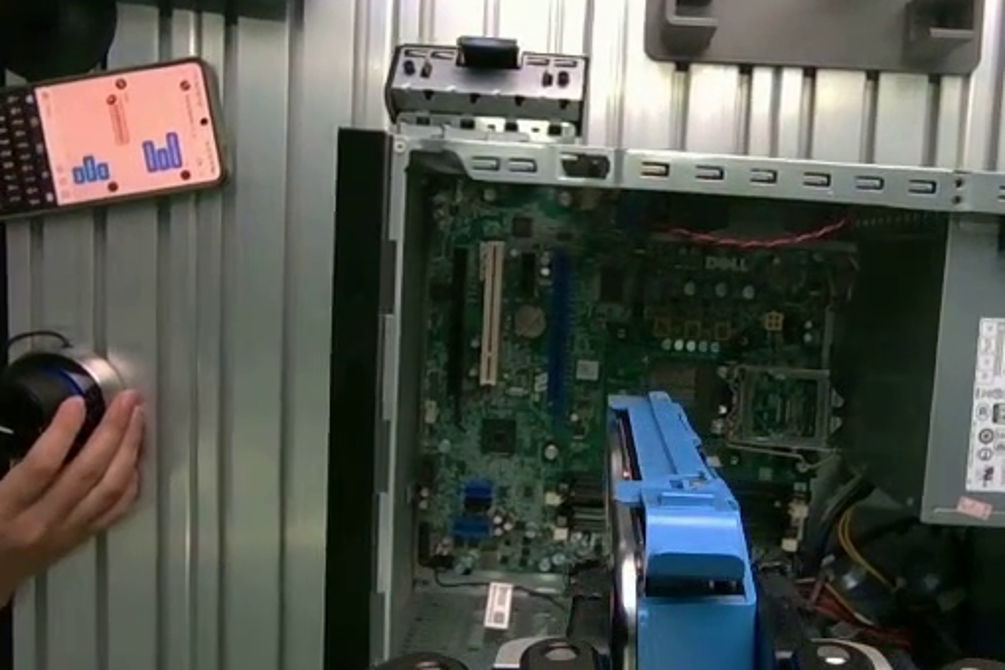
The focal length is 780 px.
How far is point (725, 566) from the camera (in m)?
0.137
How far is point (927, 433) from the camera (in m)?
0.345
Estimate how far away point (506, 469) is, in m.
0.481
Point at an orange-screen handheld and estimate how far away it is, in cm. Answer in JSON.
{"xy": [133, 133], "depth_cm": 46.4}
